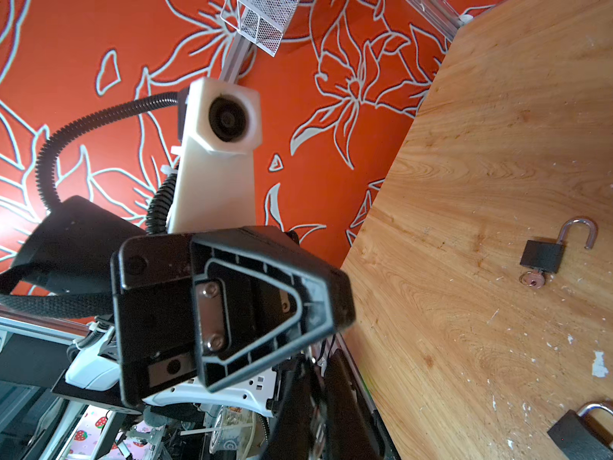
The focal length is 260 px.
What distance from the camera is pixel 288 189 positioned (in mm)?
661

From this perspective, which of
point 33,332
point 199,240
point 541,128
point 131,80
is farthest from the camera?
point 33,332

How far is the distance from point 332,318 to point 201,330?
0.07 metres

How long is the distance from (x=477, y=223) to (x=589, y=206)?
11.8cm

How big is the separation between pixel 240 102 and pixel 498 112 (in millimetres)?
443

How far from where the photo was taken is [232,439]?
28.31 inches

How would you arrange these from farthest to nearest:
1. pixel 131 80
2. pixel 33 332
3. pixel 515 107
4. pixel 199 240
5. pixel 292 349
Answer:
pixel 33 332 → pixel 131 80 → pixel 515 107 → pixel 199 240 → pixel 292 349

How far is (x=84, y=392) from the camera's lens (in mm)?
362

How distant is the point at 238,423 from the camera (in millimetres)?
744

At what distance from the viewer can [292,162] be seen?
2.117 feet

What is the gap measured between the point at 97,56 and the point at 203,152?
588mm

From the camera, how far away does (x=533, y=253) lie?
271 mm

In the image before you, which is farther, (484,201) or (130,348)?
(484,201)

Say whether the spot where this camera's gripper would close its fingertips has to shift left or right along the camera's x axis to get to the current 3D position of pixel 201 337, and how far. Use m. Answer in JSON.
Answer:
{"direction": "left", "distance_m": 0.048}

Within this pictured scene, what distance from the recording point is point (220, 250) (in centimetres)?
11.1

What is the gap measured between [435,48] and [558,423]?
28.90 inches

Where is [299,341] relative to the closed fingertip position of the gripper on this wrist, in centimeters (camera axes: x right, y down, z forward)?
(-0.6, -1.4, -1.2)

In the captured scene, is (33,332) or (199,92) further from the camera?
(33,332)

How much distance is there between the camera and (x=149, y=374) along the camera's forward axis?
0.12m

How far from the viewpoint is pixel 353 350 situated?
51.0cm

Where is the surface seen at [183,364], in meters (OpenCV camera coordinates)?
(-0.058, 0.059, 0.127)

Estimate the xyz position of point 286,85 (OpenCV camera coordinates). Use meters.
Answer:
(-0.046, -0.315, 0.595)

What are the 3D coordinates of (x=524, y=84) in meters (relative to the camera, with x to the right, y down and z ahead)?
(0.331, -0.207, 0.369)

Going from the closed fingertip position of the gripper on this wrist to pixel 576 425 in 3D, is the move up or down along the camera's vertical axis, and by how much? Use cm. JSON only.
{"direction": "down", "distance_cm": 10.0}

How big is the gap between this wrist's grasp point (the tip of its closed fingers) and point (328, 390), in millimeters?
18

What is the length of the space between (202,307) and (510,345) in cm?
32.0

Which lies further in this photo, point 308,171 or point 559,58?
point 308,171
